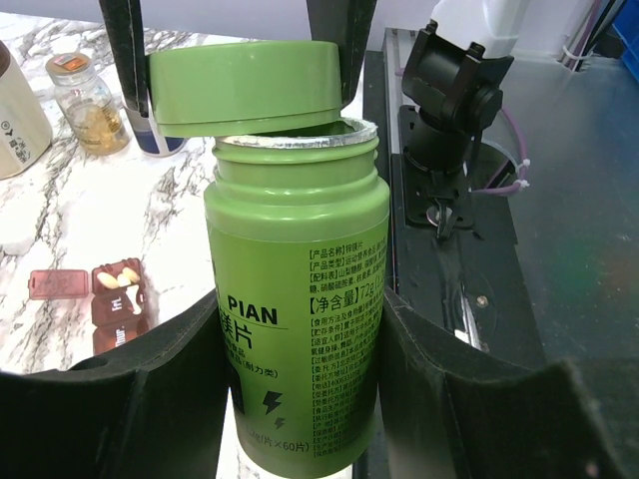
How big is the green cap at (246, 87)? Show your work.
Real span ≈ 4.4 cm
Opposite edges: (152, 94), (340, 81)
Span in the image = √((340 − 152)² + (94 − 81)²) = 188 px
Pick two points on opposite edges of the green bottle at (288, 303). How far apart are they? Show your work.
Real span ≈ 4.4 cm
Opposite edges: (219, 313), (382, 291)
Span in the image = √((382 − 219)² + (313 − 291)²) = 164 px
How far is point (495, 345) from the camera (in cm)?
32.7
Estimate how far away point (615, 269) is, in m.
0.383
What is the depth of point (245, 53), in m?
0.078
